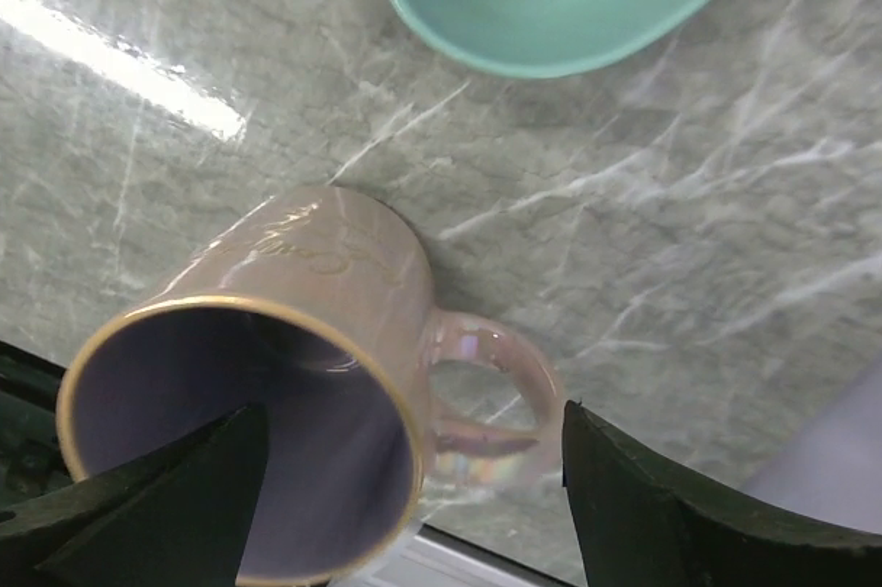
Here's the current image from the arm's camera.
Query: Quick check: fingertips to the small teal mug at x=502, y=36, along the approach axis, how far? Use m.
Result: 0.076
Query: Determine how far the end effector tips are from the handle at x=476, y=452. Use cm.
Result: 2.1
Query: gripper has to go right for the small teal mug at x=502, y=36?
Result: Yes
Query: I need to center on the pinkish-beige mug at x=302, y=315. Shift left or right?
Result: left
